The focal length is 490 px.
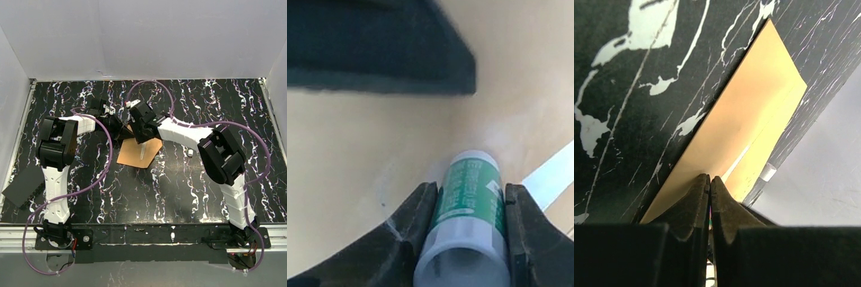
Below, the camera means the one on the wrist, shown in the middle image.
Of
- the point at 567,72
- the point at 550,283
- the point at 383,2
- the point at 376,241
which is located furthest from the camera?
the point at 567,72

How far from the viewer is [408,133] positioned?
6.62 inches

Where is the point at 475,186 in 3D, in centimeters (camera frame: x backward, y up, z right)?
(-12.9, -1.1, 1.2)

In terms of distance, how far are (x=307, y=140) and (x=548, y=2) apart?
0.093 meters

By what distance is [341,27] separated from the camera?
12.3 centimetres

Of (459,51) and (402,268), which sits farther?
(459,51)

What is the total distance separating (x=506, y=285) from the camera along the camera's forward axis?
3.90 inches

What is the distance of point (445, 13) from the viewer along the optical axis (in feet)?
0.514

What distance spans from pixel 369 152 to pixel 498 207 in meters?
0.064

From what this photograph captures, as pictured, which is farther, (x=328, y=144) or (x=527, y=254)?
(x=328, y=144)

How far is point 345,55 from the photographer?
12.4cm

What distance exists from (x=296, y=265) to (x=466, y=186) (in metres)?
0.090

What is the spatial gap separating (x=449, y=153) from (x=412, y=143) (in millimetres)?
13

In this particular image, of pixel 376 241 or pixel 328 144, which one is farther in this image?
pixel 328 144

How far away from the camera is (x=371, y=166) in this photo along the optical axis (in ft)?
0.569

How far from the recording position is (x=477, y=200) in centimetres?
12.0

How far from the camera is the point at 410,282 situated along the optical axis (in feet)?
0.319

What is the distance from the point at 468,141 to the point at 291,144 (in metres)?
0.061

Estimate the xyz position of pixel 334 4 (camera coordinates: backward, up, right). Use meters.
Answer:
(-0.122, 0.034, -0.023)

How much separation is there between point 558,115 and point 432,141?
0.142 feet

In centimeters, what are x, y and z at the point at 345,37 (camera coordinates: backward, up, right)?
(-12.4, 2.6, -2.0)

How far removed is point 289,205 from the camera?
0.183 m

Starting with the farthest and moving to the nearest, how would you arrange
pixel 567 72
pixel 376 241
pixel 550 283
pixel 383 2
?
pixel 567 72, pixel 383 2, pixel 376 241, pixel 550 283
